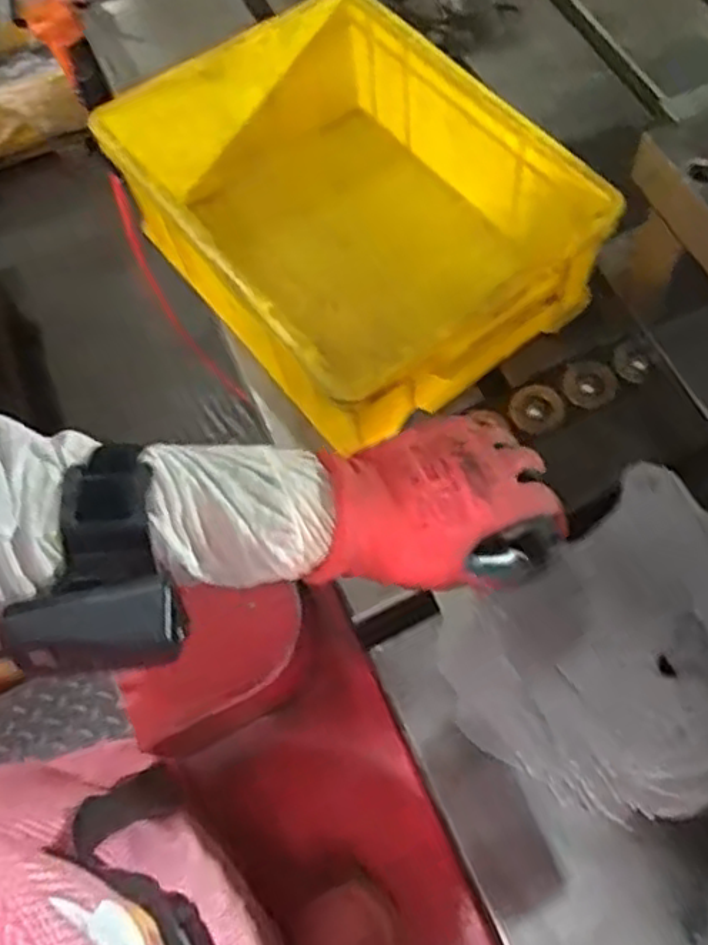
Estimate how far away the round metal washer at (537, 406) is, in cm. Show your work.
Opposite edges: (507, 409), (567, 409)
Actual size ≈ 4.9 cm
Size in pixels = 567 - 507 = 60 px
Focal length ≈ 820 px
Depth = focal length × actual size / size in pixels = 820 × 4.9 / 60 = 67.0 cm
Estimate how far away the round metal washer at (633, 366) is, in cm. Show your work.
Opposite edges: (631, 340), (631, 385)
Actual size ≈ 3.8 cm
Size in pixels = 385 - 340 = 45 px
Depth = focal length × actual size / size in pixels = 820 × 3.8 / 45 = 69.2 cm
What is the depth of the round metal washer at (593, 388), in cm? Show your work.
Opposite edges: (560, 385), (618, 385)
Actual size ≈ 4.8 cm
Size in pixels = 618 - 560 = 58 px
Depth = focal length × actual size / size in pixels = 820 × 4.8 / 58 = 67.9 cm
